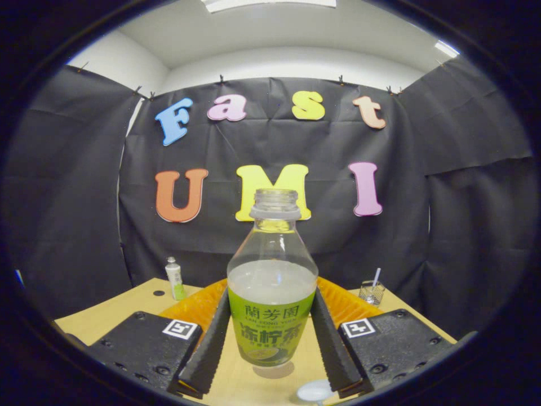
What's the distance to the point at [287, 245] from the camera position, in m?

~0.106 m

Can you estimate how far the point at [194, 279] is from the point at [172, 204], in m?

~0.446 m

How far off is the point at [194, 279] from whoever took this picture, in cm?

~76.7 cm

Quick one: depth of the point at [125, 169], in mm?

~793 mm

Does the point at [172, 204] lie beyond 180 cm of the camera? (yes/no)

no

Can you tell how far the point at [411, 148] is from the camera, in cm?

~77.4 cm

